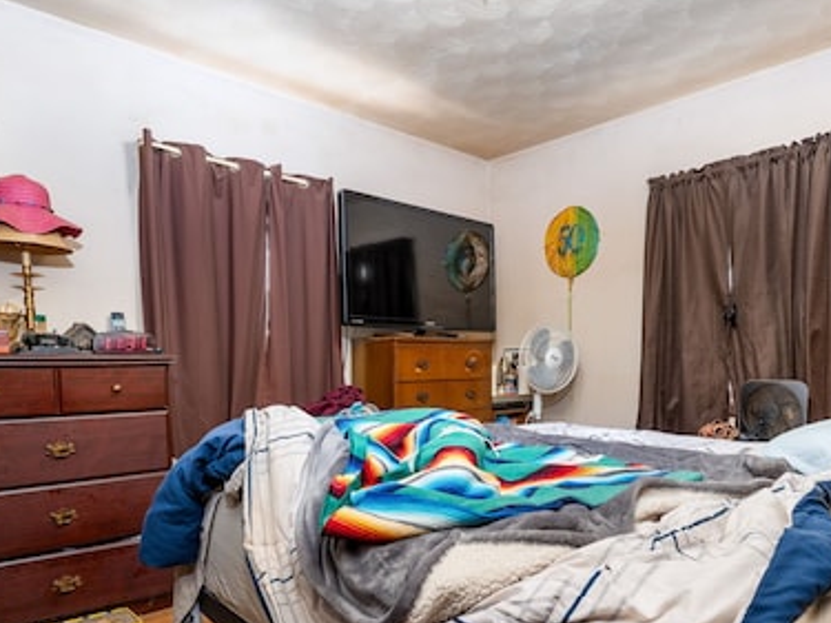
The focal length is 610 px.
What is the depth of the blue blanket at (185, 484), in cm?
153.4
